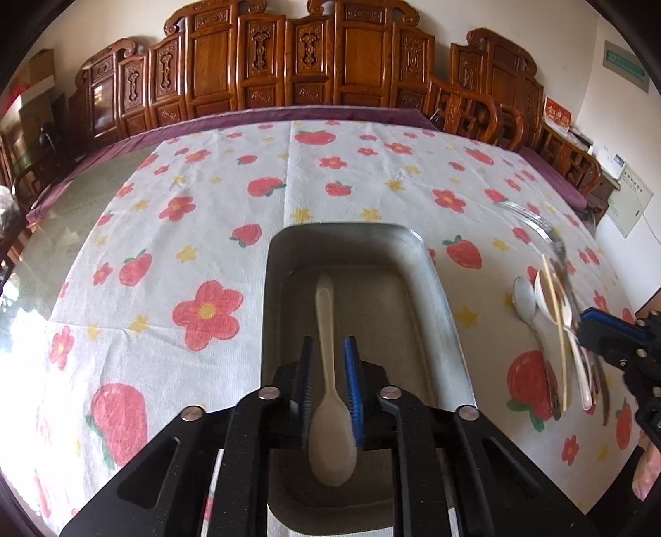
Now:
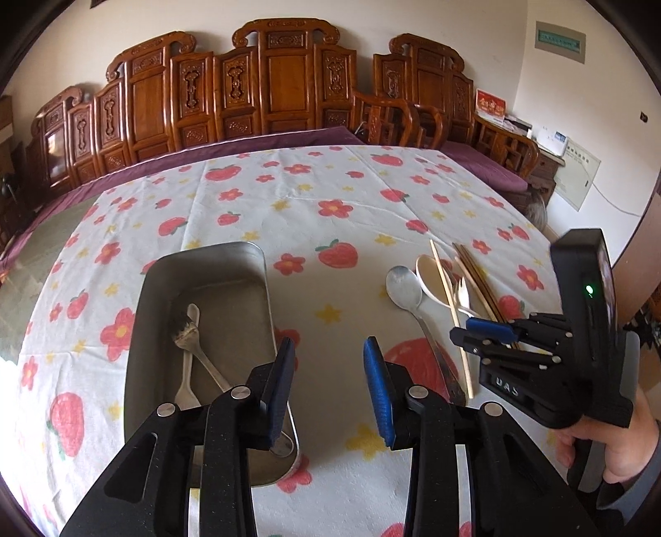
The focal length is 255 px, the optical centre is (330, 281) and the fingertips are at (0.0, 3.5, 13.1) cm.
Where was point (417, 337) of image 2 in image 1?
[533, 349]
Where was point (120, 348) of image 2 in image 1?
[206, 334]
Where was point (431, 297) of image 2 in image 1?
[544, 311]
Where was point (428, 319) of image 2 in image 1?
[540, 333]
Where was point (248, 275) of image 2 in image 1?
[384, 262]
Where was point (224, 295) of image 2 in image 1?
[353, 282]
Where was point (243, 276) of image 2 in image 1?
[375, 262]
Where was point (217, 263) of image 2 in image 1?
[355, 243]
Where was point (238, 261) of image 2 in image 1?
[380, 244]
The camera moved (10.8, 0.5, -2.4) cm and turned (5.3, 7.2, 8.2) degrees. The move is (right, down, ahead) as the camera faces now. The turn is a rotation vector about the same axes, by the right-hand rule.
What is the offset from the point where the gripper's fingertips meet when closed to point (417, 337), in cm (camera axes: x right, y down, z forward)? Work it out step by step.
Match in image 1: (533, 349)
Lens distortion: too large to triangulate
Depth: about 23.8 cm
Right of the camera: about 8.7 cm
Down from the camera: about 5.6 cm
From the fingertips = (right, down, depth) - fingertips = (8.7, 5.6, 23.8) - (0.0, 3.5, 13.1) = (8.7, 2.1, 10.7) cm
Would closing now pinch that exact spot? no
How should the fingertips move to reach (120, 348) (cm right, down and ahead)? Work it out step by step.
Match in image 1: (206, 334)
Lens distortion: too large to triangulate
Depth: about 19.9 cm
Right of the camera: about -22.9 cm
Down from the camera: about 7.3 cm
From the fingertips = (right, down, depth) - fingertips = (-22.9, 7.3, 19.9) - (0.0, 3.5, 13.1) = (-22.9, 3.8, 6.8) cm
Would closing now pinch that exact spot? no
